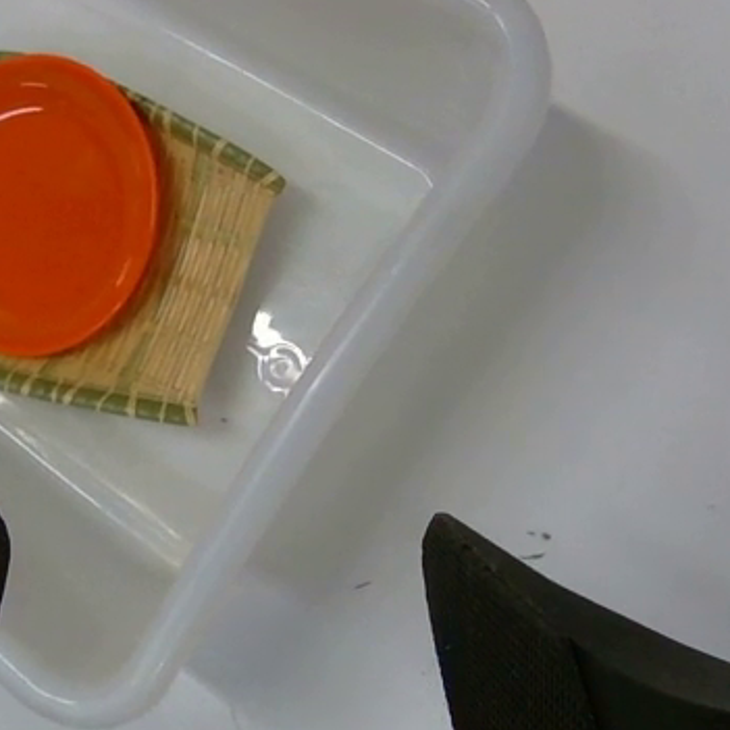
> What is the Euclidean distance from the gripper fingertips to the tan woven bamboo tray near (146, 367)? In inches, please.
10.2 inches
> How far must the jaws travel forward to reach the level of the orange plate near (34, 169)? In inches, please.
11.2 inches
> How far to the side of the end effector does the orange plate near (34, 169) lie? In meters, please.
left 0.104 meters
